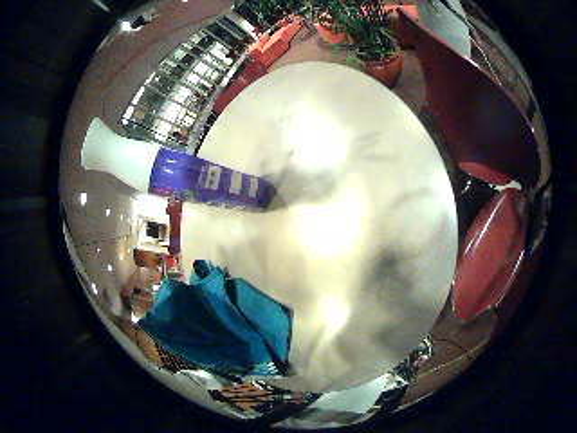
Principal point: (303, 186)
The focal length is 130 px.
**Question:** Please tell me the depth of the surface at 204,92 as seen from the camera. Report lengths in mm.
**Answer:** 3636 millimeters

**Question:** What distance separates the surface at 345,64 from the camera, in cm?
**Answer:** 144.5 centimeters

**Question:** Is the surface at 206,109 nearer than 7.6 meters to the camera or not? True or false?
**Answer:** true

